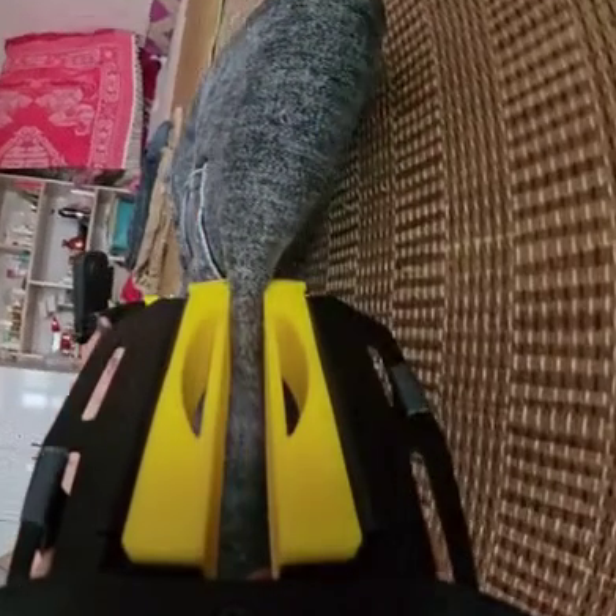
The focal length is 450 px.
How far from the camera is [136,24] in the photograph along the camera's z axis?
7.454 feet

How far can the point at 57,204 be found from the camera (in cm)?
264.8

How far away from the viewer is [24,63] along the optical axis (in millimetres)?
2222

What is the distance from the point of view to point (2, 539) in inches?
81.56

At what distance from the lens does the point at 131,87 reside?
2398 millimetres

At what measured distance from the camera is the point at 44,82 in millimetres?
2270

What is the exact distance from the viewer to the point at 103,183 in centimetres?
262.8

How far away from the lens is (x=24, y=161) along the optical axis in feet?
7.592

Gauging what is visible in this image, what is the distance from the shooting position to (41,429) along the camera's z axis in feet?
7.107
